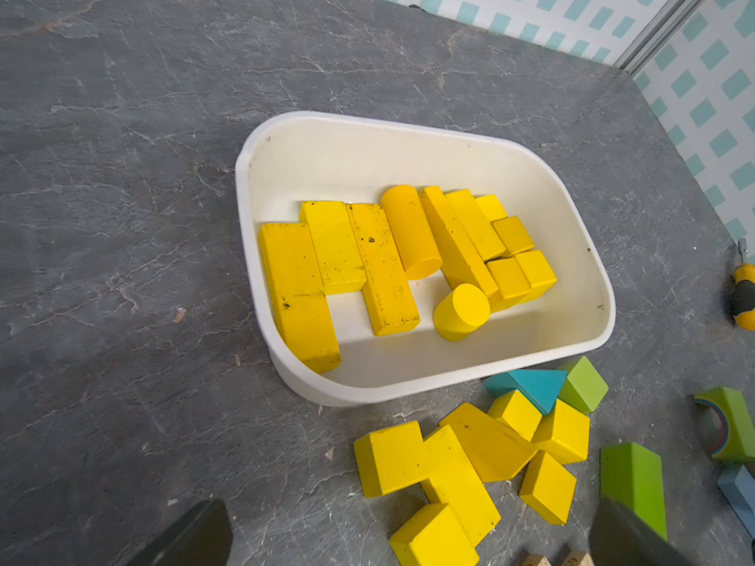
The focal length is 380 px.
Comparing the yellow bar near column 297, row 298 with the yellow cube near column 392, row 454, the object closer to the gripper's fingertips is the yellow cube.
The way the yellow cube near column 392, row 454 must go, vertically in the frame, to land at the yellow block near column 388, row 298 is up.
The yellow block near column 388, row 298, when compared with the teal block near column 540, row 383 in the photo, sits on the left.
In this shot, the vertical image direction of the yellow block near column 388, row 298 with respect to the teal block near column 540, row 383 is up.
